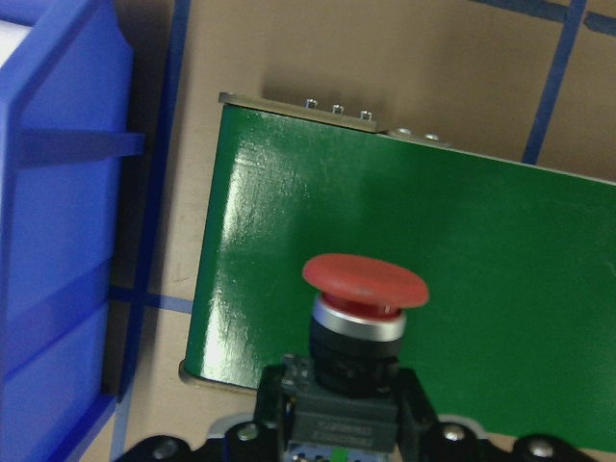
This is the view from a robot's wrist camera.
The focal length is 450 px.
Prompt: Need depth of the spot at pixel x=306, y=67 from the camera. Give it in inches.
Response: About 11.1 inches.

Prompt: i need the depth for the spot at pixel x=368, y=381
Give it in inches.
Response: About 5.5 inches.

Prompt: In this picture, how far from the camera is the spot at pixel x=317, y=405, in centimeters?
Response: About 13.3 centimeters.

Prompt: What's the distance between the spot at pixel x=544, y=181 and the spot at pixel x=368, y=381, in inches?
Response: About 6.1 inches.

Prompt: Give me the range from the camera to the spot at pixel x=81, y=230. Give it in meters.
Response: About 0.250 meters.

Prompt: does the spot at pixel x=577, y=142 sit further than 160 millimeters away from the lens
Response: Yes.

